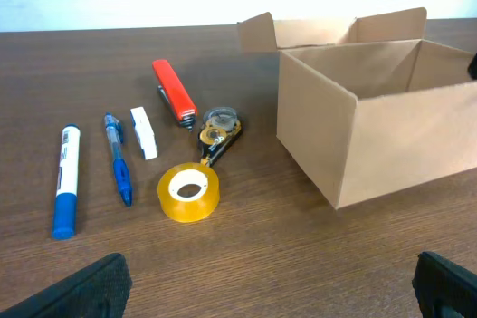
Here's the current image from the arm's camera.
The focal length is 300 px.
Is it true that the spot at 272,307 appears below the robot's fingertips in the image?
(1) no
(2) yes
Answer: (2)
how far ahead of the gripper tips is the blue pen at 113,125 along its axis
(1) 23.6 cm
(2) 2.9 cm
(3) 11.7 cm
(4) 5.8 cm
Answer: (1)
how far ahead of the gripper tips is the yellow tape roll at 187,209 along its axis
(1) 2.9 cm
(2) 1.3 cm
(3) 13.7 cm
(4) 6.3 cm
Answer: (3)
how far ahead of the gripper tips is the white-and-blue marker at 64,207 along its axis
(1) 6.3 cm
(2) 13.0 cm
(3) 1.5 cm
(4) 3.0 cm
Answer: (2)
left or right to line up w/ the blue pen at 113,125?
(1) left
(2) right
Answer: (1)
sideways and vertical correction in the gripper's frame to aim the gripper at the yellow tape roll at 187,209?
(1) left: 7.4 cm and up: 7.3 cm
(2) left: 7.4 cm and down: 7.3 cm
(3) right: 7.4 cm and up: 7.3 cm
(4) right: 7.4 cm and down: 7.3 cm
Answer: (2)
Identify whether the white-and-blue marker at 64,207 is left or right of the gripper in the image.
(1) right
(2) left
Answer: (2)
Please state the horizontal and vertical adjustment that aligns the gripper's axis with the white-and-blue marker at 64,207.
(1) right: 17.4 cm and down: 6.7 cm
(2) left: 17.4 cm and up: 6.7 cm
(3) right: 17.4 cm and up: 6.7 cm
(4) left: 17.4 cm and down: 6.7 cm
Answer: (4)
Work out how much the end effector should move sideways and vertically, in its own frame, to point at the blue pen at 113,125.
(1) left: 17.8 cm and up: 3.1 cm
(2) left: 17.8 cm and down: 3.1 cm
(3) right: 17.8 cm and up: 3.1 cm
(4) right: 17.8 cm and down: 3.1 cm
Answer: (2)
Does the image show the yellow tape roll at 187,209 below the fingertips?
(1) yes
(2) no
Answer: (2)
